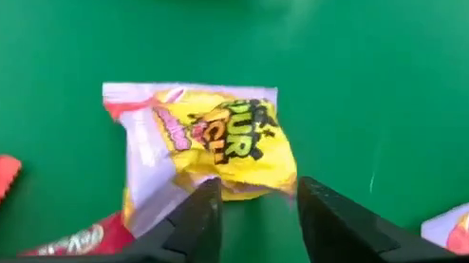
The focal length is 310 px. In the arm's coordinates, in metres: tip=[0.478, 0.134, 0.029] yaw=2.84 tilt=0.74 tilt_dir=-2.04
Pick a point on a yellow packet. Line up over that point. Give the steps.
Yellow packet: pixel (211, 145)
Going straight down, the gripper lands at: (256, 196)
Offset right in the picture ≈ -0.018 m
Offset up in the picture ≈ 0.014 m
Picture right, in the arm's axes = (cos(yaw), sin(yaw)) = (cos(2.84), sin(2.84)) = (-0.955, 0.297)
Picture up, in the arm's axes = (-sin(yaw), cos(yaw)) = (-0.297, -0.955)
Move = offset right × picture right + offset up × picture up = -0.018 × (-0.955, 0.297) + 0.014 × (-0.297, -0.955) = (0.013, -0.019) m
Target = tip + move = (0.478, 0.134) + (0.013, -0.019) = (0.491, 0.115) m
Distance to move = √(0.013² + (-0.019)²) = 0.023 m
Lined up already (within 0.02 m)? 0.023 ≥ 0.02, so no
